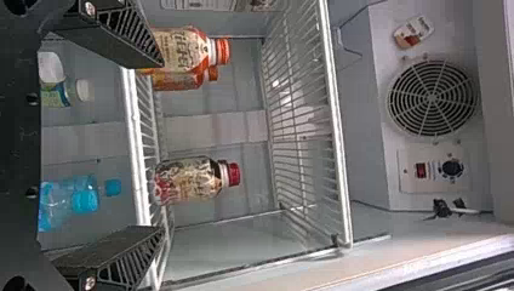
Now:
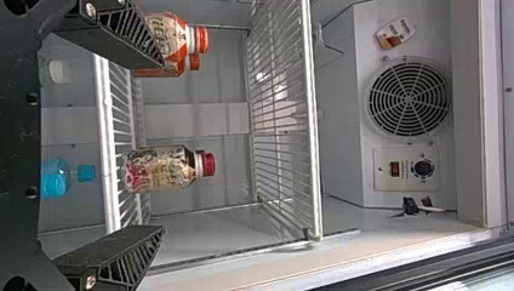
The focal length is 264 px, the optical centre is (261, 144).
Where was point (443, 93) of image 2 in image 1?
[468, 90]
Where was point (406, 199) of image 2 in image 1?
[437, 201]
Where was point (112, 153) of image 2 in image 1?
[142, 167]
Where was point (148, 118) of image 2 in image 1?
[169, 130]
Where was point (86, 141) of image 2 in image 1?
[111, 156]
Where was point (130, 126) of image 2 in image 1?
[154, 140]
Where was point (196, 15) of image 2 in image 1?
[214, 26]
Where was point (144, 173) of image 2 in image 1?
[172, 186]
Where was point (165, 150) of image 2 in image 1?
[191, 162]
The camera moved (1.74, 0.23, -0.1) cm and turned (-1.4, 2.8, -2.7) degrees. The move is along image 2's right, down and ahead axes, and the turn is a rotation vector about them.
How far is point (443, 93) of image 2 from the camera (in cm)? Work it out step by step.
Match in image 1: (468, 90)
Lens distortion: small
Without the rotation = (468, 90) rotated by (1.4, -2.8, 2.7) degrees = (451, 95)
Disparity in x = 451 − 443 = 8 px, too small to triangulate
Estimated depth ≈ 53.5 cm
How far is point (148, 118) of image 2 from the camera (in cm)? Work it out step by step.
Match in image 1: (169, 130)
Lens distortion: small
Without the rotation = (169, 130) rotated by (1.4, -2.8, 2.7) degrees = (155, 118)
Disparity in x = 155 − 148 = 7 px, too small to triangulate
Estimated depth ≈ 65.8 cm
